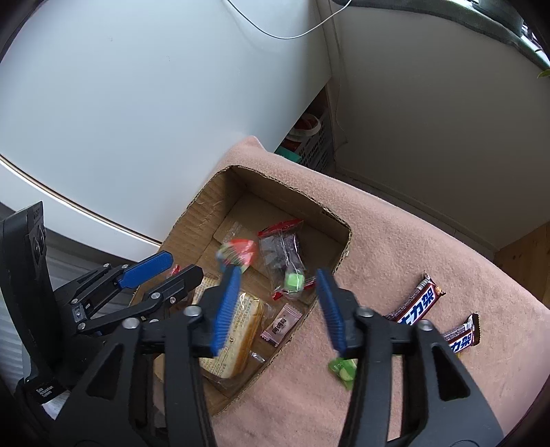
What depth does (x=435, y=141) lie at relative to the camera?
0.486 metres

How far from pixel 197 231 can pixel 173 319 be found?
0.193 metres

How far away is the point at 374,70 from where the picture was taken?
0.417m

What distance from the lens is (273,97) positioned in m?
0.383

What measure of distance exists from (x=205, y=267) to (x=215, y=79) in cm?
27.2

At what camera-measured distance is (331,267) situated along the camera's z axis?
219 millimetres

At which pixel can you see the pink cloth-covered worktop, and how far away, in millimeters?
(395, 240), 209 millimeters

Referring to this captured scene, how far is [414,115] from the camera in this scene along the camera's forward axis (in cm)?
46.5

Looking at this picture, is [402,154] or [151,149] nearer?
[151,149]

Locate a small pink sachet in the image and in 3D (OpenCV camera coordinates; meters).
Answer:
(282, 325), at (0.007, 0.116, 0.206)

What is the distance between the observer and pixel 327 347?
191mm

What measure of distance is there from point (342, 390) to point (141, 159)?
368 mm

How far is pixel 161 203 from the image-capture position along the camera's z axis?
285 mm

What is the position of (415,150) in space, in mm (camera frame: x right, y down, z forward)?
(473, -228, 579)

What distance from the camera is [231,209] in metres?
0.280

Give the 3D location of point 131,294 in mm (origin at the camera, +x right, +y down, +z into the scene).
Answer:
(-373, 200, 427)

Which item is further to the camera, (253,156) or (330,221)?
(253,156)

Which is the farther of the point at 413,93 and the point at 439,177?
the point at 439,177

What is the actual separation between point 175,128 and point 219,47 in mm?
142

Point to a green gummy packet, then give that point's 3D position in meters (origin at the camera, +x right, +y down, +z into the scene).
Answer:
(343, 370), at (0.072, 0.161, 0.173)
